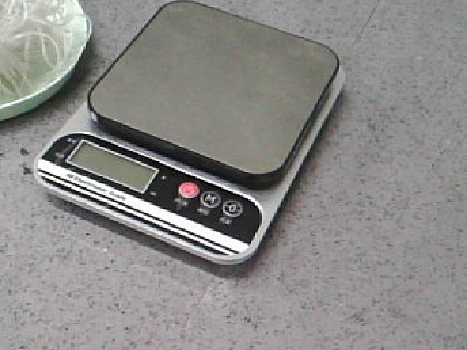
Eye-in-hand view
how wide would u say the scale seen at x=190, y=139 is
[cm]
14.0
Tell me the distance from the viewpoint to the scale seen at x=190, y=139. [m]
0.410
